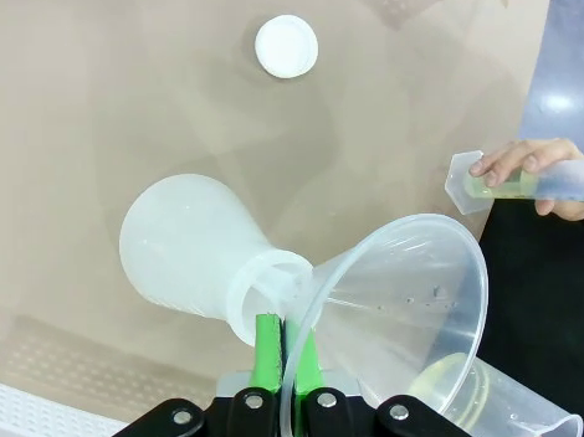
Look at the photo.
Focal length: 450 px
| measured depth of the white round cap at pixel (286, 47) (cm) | 36.0 |
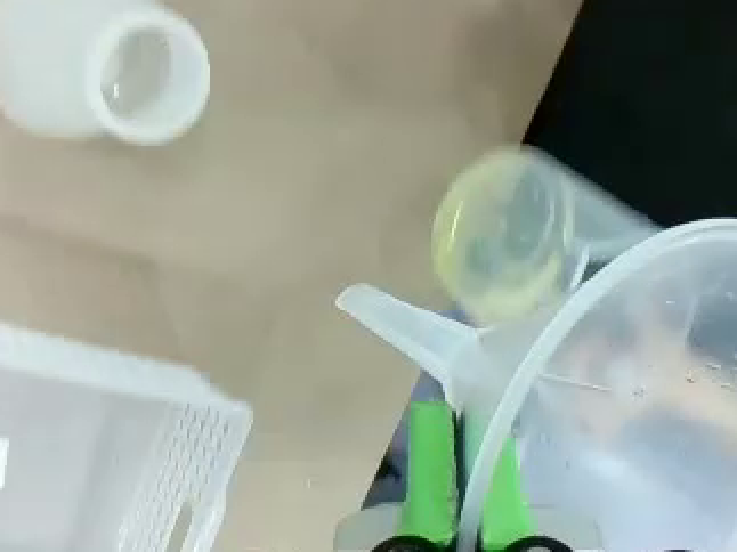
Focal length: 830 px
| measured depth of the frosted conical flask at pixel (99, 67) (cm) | 28.3 |
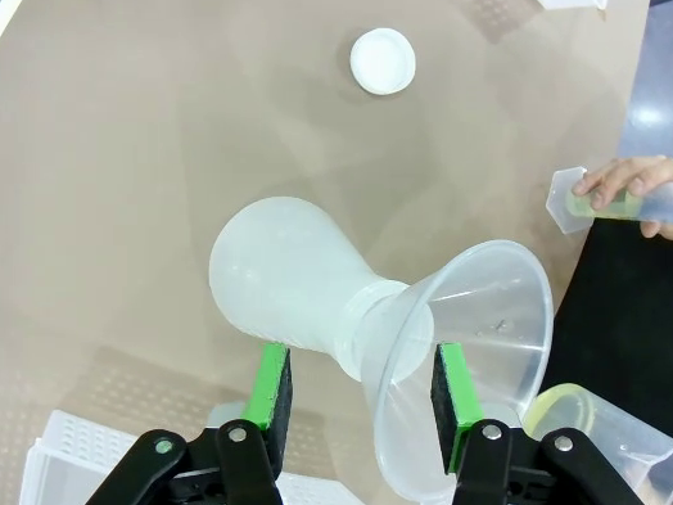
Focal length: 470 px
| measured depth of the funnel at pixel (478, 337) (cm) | 19.3 |
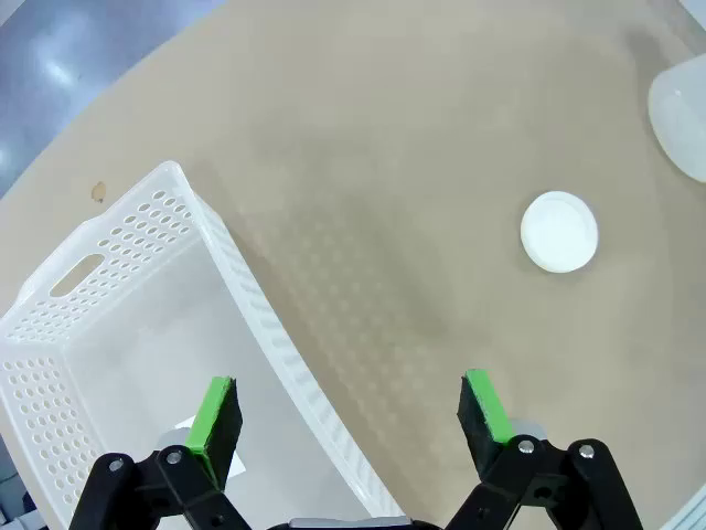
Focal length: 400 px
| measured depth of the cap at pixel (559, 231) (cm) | 23.9 |
